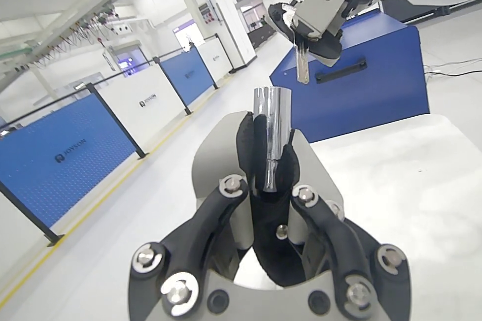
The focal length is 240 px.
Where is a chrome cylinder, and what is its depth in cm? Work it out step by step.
Pixel: (273, 108)
Edges: (270, 191), (272, 86)
Apparent span = √((272 - 270)² + (191 - 86)²) = 105 px
Physical span ≈ 5.1 cm
Depth = focal length × physical span / apparent span = 240 × 5.1 / 105 = 11.7 cm
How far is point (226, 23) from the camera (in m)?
5.526
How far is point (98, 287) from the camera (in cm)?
142.5
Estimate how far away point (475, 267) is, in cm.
27.9
